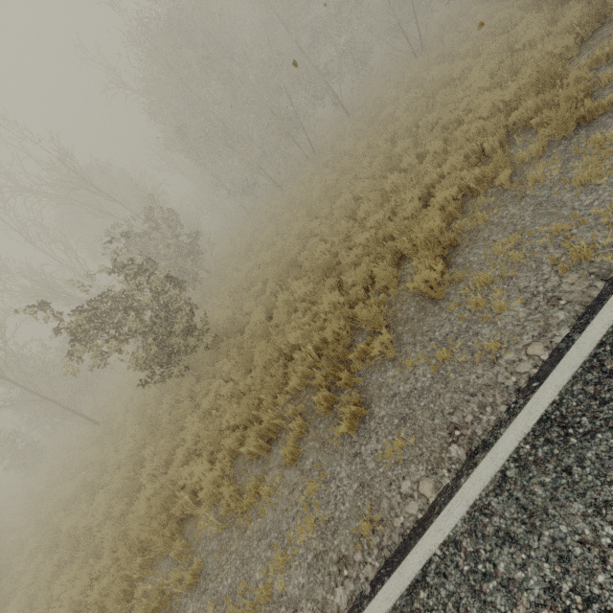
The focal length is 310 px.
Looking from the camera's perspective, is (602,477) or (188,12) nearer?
(602,477)

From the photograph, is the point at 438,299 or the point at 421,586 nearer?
the point at 421,586

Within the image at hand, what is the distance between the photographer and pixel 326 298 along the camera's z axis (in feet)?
22.1

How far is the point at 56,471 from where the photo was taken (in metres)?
14.3

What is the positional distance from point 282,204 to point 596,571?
17.9 metres

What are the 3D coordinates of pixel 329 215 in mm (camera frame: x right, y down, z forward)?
(844, -3290, 11023)

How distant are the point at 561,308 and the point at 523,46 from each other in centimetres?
976

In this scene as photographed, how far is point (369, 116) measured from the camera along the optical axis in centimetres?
1609

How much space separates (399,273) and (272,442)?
4039 mm

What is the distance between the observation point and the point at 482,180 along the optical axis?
20.0 feet

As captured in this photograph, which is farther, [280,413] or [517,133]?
[517,133]

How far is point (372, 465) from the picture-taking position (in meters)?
4.04

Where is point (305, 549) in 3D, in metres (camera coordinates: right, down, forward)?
(-0.02, 3.12, 3.94)

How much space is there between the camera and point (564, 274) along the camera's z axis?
386cm

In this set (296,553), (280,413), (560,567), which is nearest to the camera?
(560,567)

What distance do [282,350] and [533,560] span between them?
5.59 m

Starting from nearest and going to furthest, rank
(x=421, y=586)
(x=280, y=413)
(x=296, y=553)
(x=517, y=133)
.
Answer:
(x=421, y=586) → (x=296, y=553) → (x=280, y=413) → (x=517, y=133)

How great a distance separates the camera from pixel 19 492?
18.1 meters

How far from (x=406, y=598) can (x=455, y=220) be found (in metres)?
5.85

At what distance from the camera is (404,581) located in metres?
2.88

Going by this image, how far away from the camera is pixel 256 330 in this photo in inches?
333

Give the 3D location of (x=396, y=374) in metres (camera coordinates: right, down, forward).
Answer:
(1.37, 1.05, 4.69)

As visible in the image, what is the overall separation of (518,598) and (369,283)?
17.9 ft
